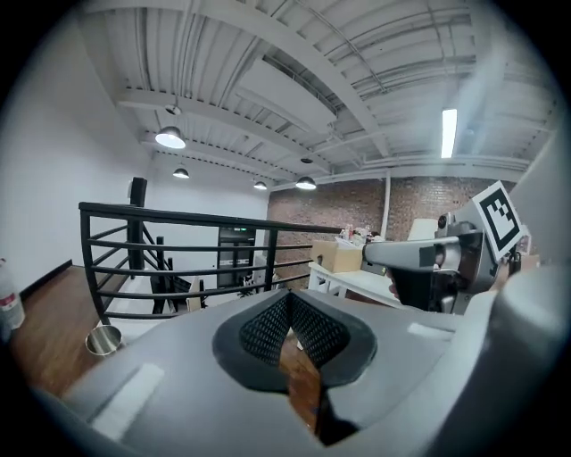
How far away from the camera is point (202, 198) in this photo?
199.77 inches

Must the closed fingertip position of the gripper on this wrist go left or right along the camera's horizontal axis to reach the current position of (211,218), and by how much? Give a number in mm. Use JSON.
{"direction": "left", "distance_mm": 510}

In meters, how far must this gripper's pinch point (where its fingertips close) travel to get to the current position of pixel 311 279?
0.825

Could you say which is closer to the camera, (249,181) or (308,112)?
(308,112)

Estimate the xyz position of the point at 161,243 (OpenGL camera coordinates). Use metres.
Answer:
(-2.860, -0.408, -2.451)

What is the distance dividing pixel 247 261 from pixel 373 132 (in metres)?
7.256

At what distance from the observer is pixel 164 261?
116.34 inches

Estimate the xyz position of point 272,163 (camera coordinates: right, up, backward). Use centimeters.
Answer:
(-50.6, 234.0, -481.8)

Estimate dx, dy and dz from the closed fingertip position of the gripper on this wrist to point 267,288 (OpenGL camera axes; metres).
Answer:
(-0.185, -0.545, -1.090)

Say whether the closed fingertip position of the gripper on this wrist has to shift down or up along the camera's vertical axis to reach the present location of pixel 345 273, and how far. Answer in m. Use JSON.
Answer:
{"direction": "down", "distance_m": 0.218}

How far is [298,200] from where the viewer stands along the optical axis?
5465 millimetres

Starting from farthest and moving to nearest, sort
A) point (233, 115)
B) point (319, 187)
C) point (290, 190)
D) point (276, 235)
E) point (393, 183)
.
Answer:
point (290, 190) → point (319, 187) → point (393, 183) → point (233, 115) → point (276, 235)

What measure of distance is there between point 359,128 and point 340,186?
197.3cm

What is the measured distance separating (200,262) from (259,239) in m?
3.139

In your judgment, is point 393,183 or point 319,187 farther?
point 319,187

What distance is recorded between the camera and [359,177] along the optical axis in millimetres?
3455

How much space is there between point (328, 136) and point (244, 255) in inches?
250.94

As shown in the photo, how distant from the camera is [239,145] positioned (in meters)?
3.566

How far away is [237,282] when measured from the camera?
6.432 metres

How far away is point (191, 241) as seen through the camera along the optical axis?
492.0 cm

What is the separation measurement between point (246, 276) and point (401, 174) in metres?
7.145

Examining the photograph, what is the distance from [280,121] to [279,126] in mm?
161

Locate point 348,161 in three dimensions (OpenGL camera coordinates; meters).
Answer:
(1.897, 1.965, -3.663)

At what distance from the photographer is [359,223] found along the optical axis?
3448 mm

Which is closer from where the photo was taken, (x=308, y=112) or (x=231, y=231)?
(x=308, y=112)

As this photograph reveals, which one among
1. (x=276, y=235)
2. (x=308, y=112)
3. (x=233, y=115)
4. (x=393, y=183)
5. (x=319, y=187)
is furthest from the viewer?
(x=319, y=187)

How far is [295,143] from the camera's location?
312.5cm
